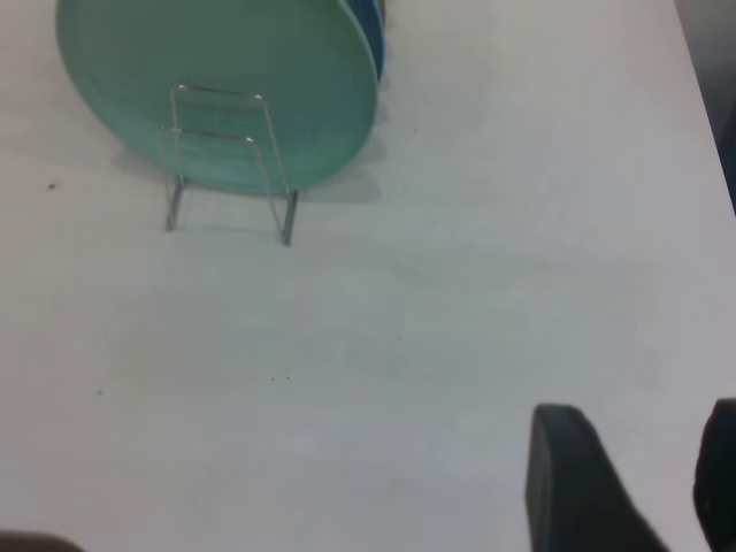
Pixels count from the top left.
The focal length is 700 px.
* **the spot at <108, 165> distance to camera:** 21.1 inches
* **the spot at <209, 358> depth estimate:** 17.9 inches
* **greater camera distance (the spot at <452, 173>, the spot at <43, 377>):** The spot at <452, 173>
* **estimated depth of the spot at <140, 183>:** 20.8 inches
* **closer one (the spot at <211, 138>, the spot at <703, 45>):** The spot at <211, 138>
